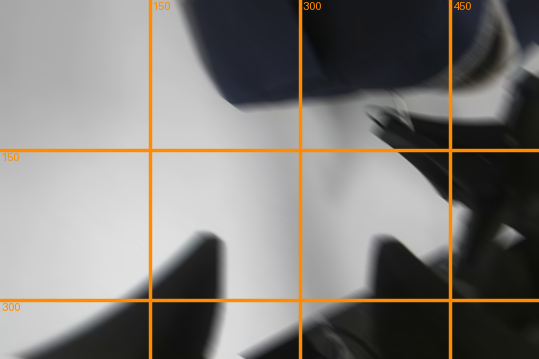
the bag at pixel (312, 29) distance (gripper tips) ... 5.9 inches
